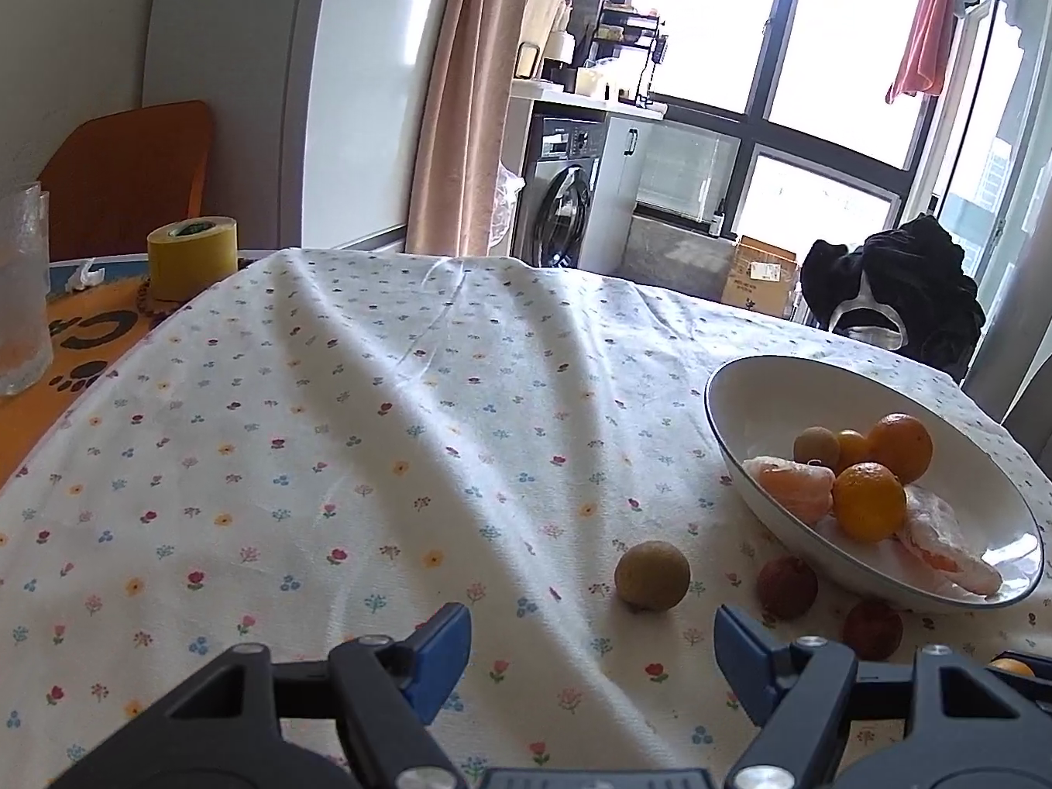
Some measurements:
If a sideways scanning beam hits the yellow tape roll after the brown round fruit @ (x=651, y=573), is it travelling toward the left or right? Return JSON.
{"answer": "left"}
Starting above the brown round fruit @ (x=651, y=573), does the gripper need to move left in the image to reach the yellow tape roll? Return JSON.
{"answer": "yes"}
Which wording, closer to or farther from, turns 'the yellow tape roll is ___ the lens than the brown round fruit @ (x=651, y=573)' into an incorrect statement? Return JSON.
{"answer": "closer to"}
